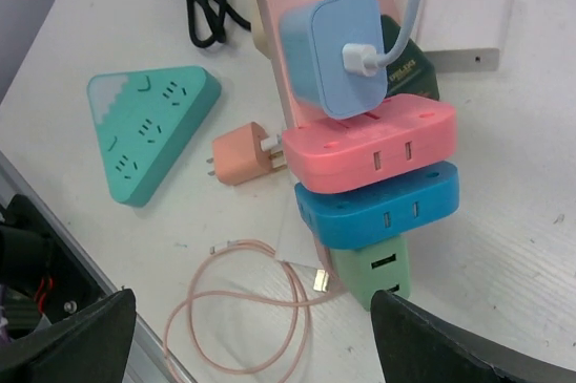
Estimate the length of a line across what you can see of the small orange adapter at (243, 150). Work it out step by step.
Real span ≈ 4.4 cm
Endpoints: (236, 129), (253, 178)
Span in the image = √((253 − 236)² + (178 − 129)²) = 52 px
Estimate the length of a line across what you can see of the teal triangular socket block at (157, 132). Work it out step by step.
Real span ≈ 10.4 cm
Endpoints: (152, 69), (162, 180)
Span in the image = √((162 − 152)² + (180 − 69)²) = 111 px
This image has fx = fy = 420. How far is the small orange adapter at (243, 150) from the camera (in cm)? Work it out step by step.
Distance from the camera = focal length × real span / span in the image = 420 × 4.4 / 52 = 35.5 cm
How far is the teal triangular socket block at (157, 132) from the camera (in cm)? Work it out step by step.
Distance from the camera = focal length × real span / span in the image = 420 × 10.4 / 111 = 39.4 cm
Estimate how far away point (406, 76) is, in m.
0.26
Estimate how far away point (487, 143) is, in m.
0.28
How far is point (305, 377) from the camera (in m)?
0.32
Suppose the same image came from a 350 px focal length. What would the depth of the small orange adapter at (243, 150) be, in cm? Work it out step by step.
Distance from the camera = focal length × real span / span in the image = 350 × 4.4 / 52 = 29.6 cm
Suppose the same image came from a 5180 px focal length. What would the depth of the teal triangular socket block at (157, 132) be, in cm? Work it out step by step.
Distance from the camera = focal length × real span / span in the image = 5180 × 10.4 / 111 = 485.3 cm
